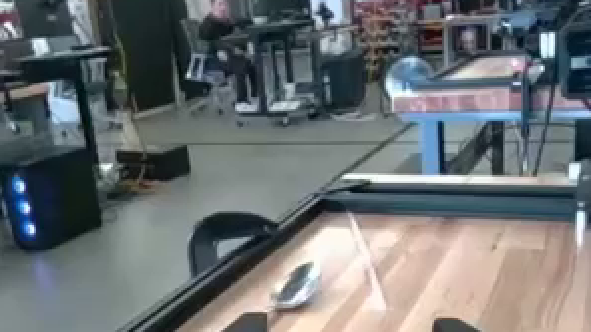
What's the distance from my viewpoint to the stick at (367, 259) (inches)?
26 inches.

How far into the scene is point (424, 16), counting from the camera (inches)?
221 inches.

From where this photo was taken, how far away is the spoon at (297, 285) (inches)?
24 inches.

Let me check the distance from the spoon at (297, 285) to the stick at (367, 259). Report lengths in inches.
4 inches.

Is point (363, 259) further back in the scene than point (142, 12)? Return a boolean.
False

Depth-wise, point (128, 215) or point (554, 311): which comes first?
Point (554, 311).

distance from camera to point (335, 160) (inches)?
190 inches.

